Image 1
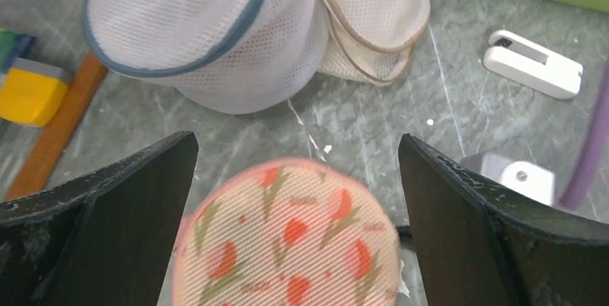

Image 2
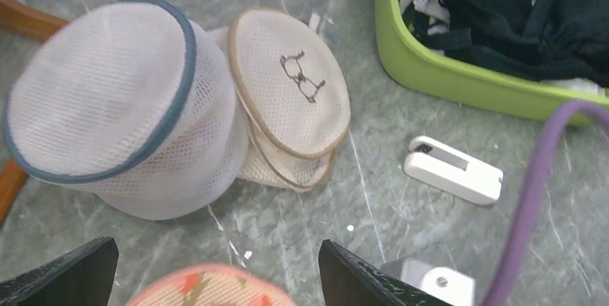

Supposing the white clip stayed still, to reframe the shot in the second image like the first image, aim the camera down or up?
down

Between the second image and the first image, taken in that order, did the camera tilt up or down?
down

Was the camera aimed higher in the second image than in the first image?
yes

